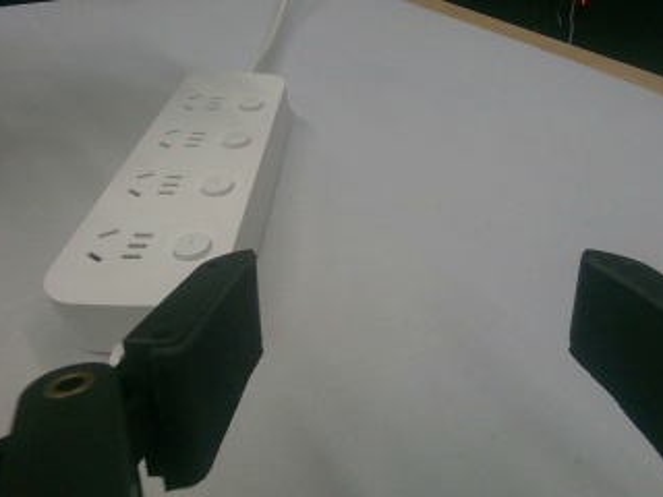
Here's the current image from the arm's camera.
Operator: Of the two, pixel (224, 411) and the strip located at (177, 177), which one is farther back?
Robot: strip located at (177, 177)
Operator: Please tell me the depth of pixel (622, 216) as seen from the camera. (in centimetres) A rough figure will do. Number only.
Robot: 25
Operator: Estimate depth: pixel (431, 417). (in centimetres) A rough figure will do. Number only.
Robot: 17
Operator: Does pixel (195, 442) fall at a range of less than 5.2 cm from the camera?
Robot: no
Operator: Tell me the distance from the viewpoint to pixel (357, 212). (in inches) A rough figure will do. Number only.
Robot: 10
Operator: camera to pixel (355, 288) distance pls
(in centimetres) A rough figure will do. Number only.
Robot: 21
